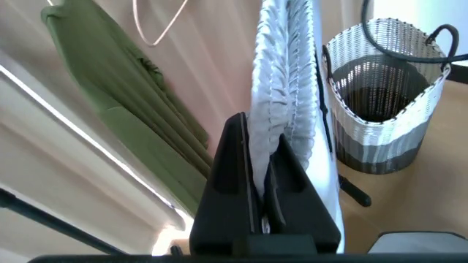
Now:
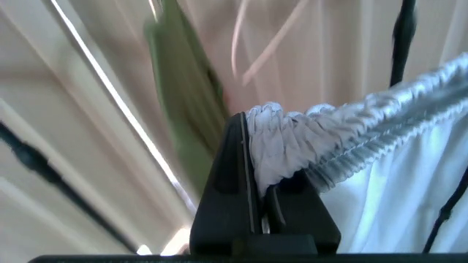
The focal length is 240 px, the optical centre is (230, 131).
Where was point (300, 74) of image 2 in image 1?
[227, 47]
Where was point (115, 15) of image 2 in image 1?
[24, 25]
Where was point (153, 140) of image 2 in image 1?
[105, 145]
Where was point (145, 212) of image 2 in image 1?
[120, 220]
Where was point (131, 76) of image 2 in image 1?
[63, 85]
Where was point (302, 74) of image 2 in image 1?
[228, 46]
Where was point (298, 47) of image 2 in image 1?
[217, 22]
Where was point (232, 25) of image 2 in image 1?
[148, 13]
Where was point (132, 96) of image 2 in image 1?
[70, 105]
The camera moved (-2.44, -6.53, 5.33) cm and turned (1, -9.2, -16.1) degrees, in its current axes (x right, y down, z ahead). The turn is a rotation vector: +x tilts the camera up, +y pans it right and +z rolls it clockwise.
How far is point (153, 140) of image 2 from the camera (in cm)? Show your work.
Same point in image 1: (105, 145)
Lens distortion: small
With the camera's turn undone = (105, 145) rotated by (-1, 9.2, 16.1) degrees = (151, 120)
Parallax in y = 120 - 140 = -20 px
Pixels from centre = 120 - 131 = -11 px
Depth = (focal length * move down - pixels from centre * move ahead) / parallax = (240 * (-6.53) - (-11) * 5.33) / (-20) = (-1567.2 - (-58.63)) / (-20) = -1508.57 / (-20) = 75.4 cm
